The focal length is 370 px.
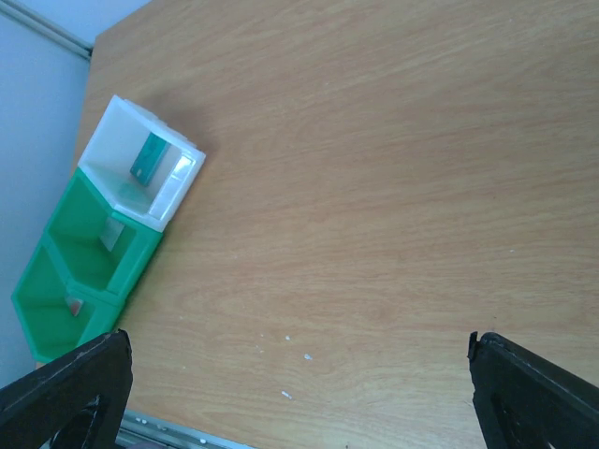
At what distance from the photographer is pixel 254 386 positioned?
392mm

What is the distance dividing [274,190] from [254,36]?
23.6 cm

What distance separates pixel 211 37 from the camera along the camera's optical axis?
563mm

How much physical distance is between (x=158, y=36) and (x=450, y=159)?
0.569 metres

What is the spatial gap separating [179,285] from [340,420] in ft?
0.875

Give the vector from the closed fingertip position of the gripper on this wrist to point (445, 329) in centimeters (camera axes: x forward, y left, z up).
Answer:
(20.8, -12.3, -5.6)

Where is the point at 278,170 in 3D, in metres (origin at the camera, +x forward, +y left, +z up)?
(0.435, 0.022, 0.060)

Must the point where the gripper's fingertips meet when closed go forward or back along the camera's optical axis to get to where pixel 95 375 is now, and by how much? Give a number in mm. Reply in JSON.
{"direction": "back", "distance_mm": 17}

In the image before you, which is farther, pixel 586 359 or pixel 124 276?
pixel 124 276

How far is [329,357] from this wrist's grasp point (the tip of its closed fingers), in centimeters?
27.7

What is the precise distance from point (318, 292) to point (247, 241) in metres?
0.114

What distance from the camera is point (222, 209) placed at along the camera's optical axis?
47.3 centimetres

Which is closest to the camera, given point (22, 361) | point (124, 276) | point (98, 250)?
point (124, 276)

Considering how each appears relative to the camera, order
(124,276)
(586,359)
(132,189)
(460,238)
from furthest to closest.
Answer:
(132,189), (124,276), (460,238), (586,359)

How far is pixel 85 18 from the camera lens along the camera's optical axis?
0.749 m

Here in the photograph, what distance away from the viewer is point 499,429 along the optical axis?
3.16 inches

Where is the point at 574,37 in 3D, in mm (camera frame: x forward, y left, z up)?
(296, -225, 149)

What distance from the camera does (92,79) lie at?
0.756 m

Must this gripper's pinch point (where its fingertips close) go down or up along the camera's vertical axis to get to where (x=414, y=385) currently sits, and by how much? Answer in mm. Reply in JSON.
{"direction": "down", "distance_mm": 104}

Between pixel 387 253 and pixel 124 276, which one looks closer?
pixel 387 253

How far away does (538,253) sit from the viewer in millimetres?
279

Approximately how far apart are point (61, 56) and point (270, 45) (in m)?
0.579

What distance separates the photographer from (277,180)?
43.3 cm

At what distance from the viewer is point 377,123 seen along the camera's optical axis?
37.7 cm

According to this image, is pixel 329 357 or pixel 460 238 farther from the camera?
pixel 329 357

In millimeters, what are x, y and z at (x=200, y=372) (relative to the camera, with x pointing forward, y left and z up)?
(436, 114, -180)

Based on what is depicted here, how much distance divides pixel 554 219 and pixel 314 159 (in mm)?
232
